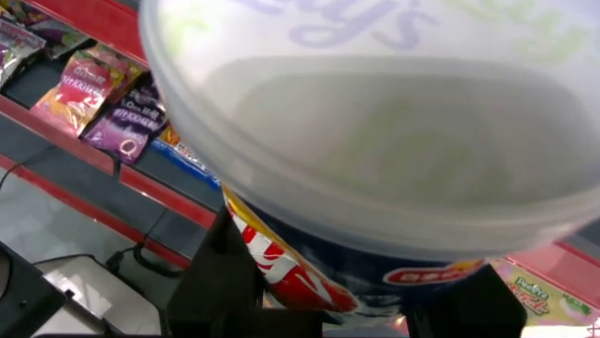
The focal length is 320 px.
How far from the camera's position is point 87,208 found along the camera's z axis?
0.96m

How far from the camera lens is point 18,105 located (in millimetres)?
638

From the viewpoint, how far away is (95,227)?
0.98 metres

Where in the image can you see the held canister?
(381,139)

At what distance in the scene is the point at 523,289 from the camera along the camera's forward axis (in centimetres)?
53.9

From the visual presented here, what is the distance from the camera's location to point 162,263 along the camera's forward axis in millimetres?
970

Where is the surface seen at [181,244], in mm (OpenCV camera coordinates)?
(-348, 222, 954)

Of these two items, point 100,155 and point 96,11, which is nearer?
point 96,11

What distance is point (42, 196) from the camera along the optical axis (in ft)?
3.21

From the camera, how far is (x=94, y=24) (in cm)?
27.0

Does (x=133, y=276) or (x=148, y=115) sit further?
(x=133, y=276)

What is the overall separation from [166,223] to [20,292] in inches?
25.86

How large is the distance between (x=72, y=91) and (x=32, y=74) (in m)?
0.11

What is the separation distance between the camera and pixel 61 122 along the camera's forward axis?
24.85 inches

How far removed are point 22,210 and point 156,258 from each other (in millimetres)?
420

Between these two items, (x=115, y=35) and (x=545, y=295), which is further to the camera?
(x=545, y=295)

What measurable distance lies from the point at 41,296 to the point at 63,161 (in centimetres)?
80.3

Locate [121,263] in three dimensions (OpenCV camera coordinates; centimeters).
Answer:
(-52.2, 27.6, 94.7)
